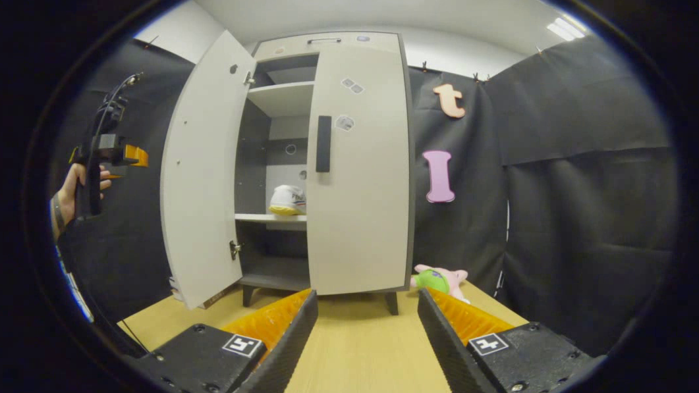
From the white shoe at (x=287, y=201) to the open door at (x=205, y=170) it is 9 in.
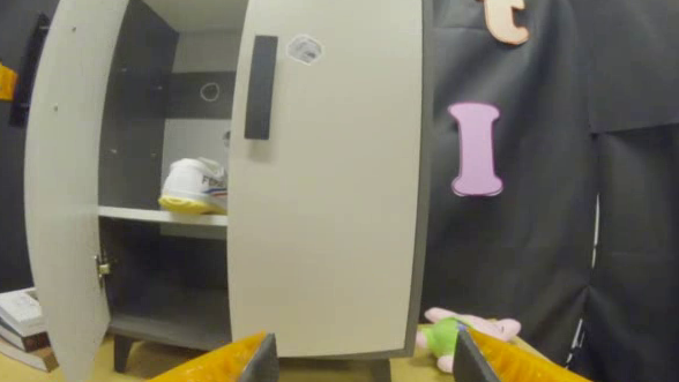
From the yellow sole at (x=186, y=207) to the spot at pixel (x=561, y=152) it is 43 in.
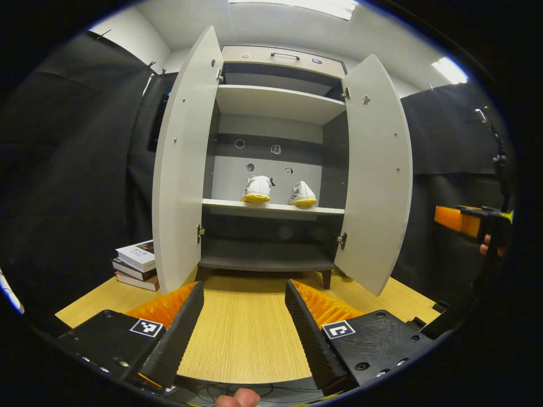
From the spot at pixel (x=178, y=105) to the wooden tabletop at (x=241, y=338) it is 22 in.
